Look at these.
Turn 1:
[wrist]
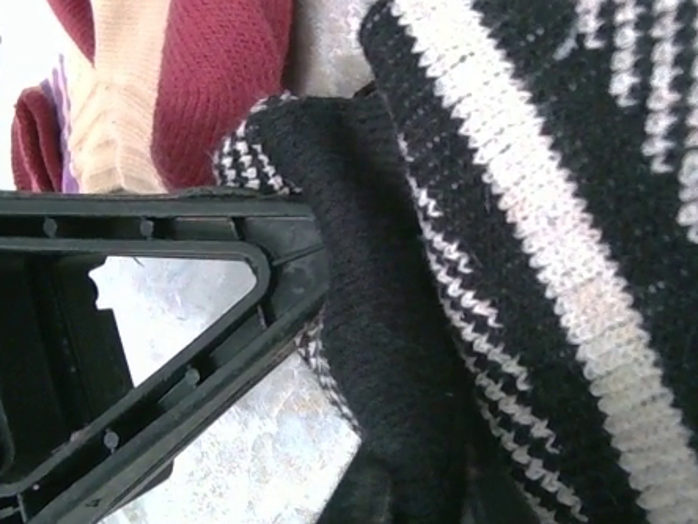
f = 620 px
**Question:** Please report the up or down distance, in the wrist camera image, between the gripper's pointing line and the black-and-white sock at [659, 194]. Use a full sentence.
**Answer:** Viewed through the wrist-mounted camera, the black-and-white sock at [659, 194] is displaced vertically from the gripper's boresight by 46 mm up.

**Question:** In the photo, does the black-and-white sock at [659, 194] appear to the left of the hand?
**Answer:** no

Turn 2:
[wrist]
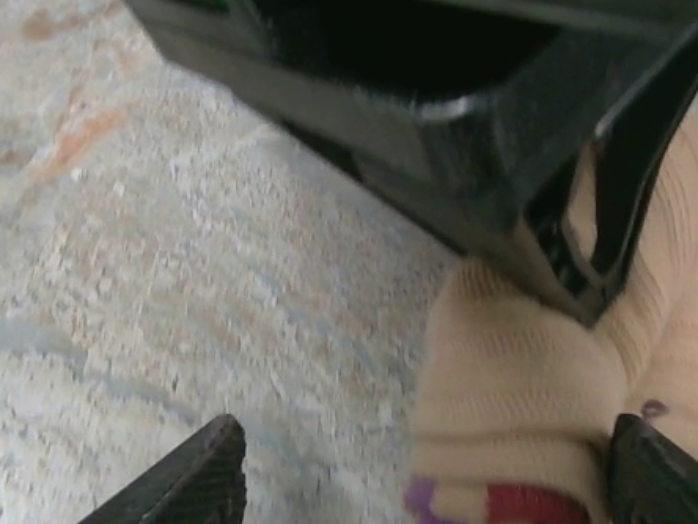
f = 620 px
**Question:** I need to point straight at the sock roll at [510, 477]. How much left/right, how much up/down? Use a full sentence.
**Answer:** Along its own axes, the gripper should go toward the sock roll at [510, 477] by 13 mm to the right and 6 mm down.

